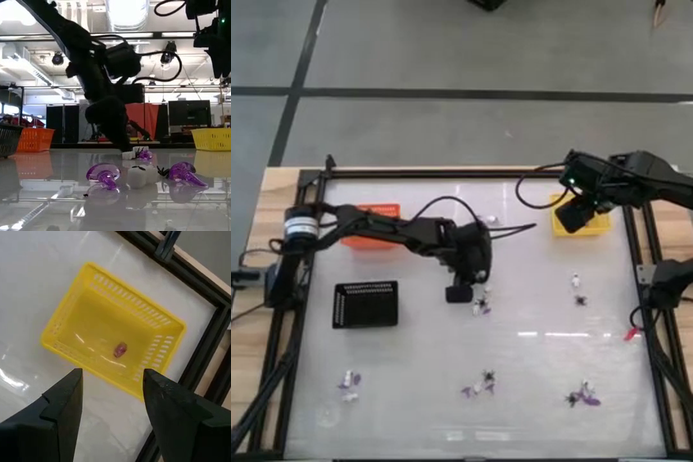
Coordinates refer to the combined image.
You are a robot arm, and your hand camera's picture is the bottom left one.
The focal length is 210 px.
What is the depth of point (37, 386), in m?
0.286
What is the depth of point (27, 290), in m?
0.282
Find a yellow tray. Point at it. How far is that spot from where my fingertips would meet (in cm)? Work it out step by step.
Where the fingertips would meet: at (118, 381), depth ≈ 10.9 cm
Yellow tray: at (86, 314), depth ≈ 29.6 cm
Forward = object depth − fingertip depth = 29.6 − 10.9 = 18.7 cm
Right of the fingertips ≈ -2.7 cm
Down from the fingertips ≈ -6.3 cm
Total distance = √(forward² + right² + down²) = √(18.7² + (-2.7)² + (-6.3)²) = 19.9 cm
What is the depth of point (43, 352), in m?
0.288
